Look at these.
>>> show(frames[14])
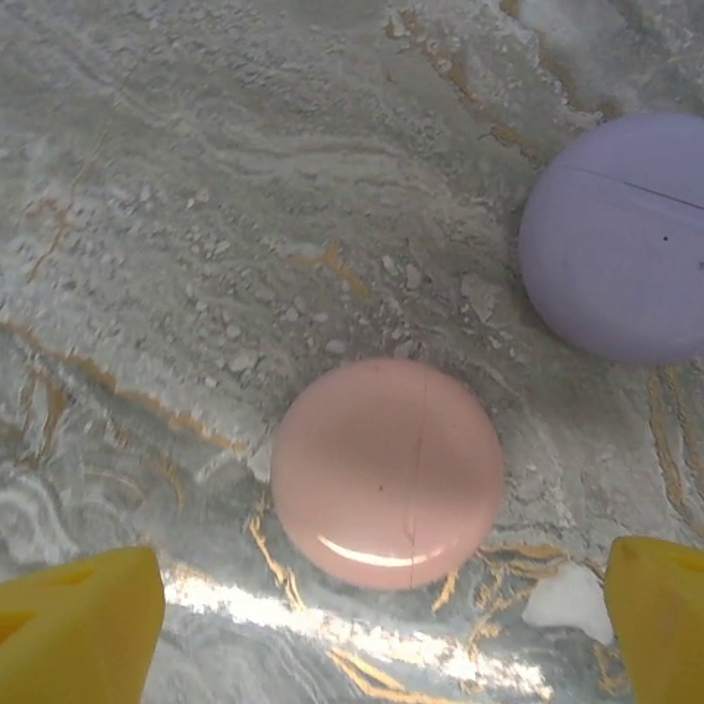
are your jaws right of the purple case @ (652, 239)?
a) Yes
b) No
b
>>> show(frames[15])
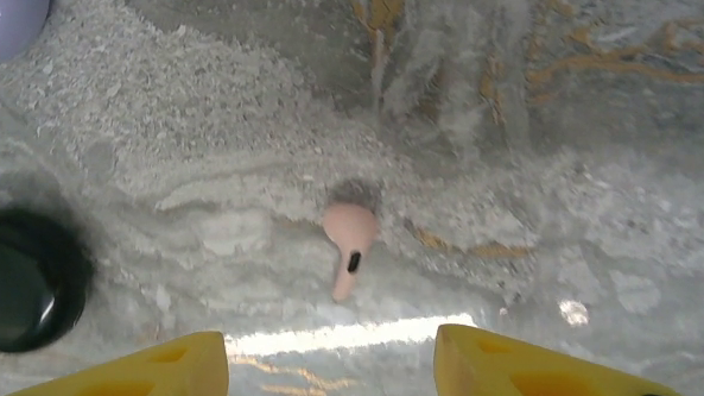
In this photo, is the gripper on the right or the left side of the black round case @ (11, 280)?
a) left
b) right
b
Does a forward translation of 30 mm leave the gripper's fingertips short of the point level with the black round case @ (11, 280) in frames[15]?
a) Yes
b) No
a
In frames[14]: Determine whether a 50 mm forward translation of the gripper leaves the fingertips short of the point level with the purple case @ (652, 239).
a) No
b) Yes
a
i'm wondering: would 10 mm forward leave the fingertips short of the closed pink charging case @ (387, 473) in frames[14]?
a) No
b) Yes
b
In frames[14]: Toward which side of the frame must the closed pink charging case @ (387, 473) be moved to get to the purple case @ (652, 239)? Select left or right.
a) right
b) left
a
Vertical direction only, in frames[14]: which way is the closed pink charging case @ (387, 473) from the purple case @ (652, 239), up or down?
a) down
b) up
a
